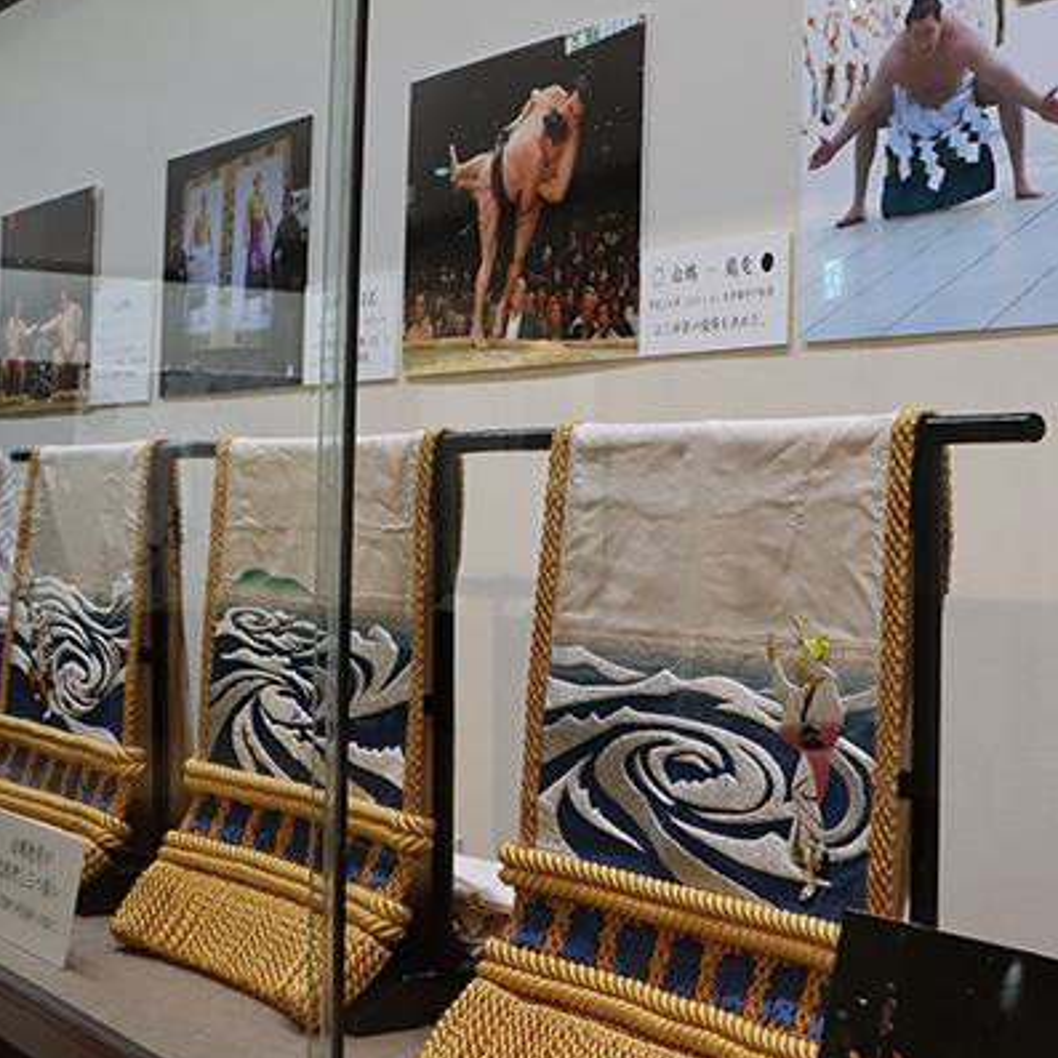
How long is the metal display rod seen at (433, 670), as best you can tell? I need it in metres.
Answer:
Somewhere around 1.03 m.
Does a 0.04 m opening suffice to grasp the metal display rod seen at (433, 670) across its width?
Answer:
Yes
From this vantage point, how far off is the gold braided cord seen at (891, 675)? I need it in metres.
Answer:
About 3.29 m from the camera.
